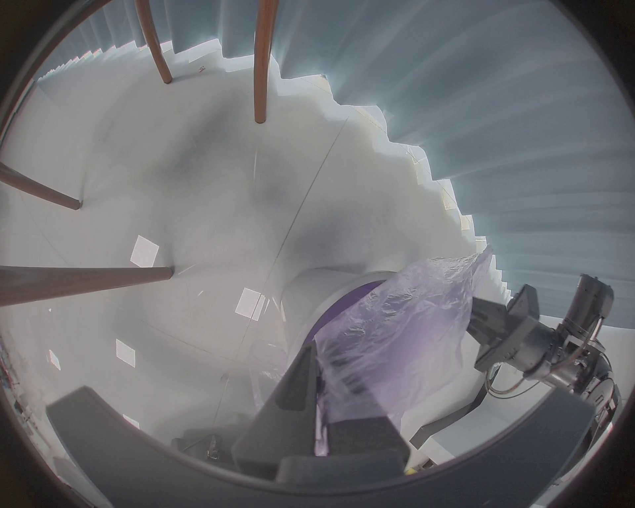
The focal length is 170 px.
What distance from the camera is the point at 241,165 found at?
352 millimetres

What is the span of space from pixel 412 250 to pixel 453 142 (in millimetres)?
382

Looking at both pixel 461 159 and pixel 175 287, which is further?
pixel 461 159

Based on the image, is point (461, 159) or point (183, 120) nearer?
point (183, 120)

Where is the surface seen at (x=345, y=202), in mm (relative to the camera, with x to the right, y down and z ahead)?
(73, -139, 440)

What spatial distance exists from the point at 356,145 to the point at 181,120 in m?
0.483

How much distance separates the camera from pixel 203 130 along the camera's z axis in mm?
312

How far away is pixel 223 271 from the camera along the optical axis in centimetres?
35.0

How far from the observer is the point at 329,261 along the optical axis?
43.2 centimetres

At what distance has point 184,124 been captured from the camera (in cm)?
29.1

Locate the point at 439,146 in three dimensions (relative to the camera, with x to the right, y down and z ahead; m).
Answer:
(0.405, -0.359, 0.434)

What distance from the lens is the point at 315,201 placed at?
41.4 centimetres

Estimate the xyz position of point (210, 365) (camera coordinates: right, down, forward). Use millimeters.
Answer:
(-268, 276, 338)

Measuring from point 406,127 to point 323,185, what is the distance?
0.966 feet

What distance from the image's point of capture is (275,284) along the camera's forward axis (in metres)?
0.390

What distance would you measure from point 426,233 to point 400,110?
41.3 centimetres

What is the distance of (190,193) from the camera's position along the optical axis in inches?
12.52

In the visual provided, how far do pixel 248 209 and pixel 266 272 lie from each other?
0.147m

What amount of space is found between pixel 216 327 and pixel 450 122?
2.635ft

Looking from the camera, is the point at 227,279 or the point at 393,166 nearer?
the point at 227,279

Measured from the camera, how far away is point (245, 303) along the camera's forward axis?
369 mm
